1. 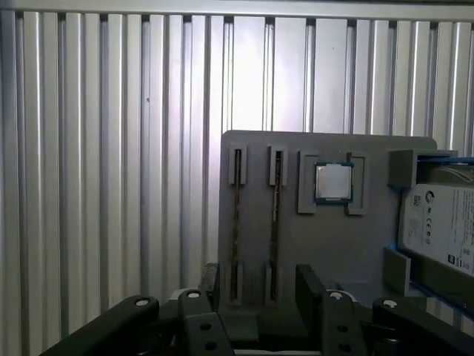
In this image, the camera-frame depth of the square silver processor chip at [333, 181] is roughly 10.4 inches.
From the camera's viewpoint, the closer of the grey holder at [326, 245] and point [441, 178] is point [441, 178].
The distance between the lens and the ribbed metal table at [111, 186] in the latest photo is 11.2 inches.
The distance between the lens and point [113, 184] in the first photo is 11.2 inches.
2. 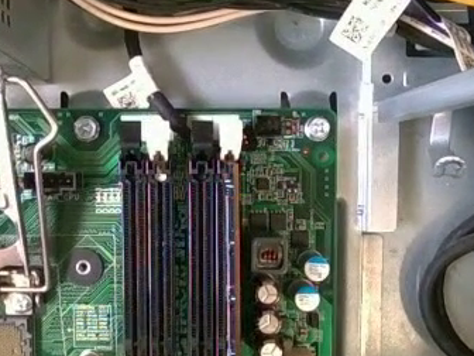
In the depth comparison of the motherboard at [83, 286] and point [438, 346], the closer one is the motherboard at [83, 286].
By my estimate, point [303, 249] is 7.0 inches from the camera.
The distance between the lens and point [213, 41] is 7.3 inches.
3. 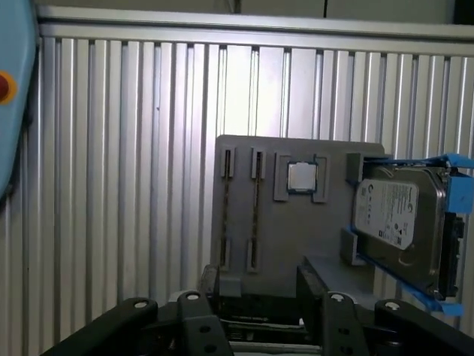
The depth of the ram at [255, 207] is 14.1 inches.
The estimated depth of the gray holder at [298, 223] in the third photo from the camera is 14.3 inches.
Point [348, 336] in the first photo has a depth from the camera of 3.2 inches.
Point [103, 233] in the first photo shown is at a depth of 11.3 inches.
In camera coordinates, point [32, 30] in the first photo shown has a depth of 10.9 inches.
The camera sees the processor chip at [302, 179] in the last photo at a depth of 13.7 inches.
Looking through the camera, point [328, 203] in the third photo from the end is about 10.9 inches away.
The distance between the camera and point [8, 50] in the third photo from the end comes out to 10.9 inches.
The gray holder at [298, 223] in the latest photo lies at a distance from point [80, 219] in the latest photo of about 10.6 inches.
